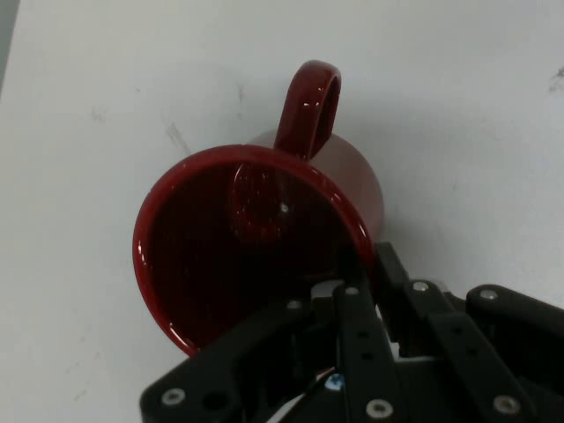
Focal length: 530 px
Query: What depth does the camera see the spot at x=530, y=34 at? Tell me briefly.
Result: 25.0 centimetres or so.
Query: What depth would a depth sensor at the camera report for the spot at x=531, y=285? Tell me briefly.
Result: Looks like 25.1 centimetres.
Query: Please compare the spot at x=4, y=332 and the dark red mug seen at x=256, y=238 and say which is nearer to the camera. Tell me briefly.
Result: The dark red mug seen at x=256, y=238 is in front.
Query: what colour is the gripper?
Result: the gripper is black.
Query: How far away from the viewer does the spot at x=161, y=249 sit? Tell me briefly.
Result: 21.4 centimetres, roughly.
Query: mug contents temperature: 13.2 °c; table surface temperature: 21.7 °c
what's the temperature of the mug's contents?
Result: the mug's contents are at 13.2 °c.
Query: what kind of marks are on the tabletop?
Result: faint dark scuffs and smudges
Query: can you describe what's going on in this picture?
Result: a mug with a dark red inside and handle is seen from above on a pale, scuffed surface. a black gripper with silver screws reaches in from the bottom right, with part of it over the mug's rim.
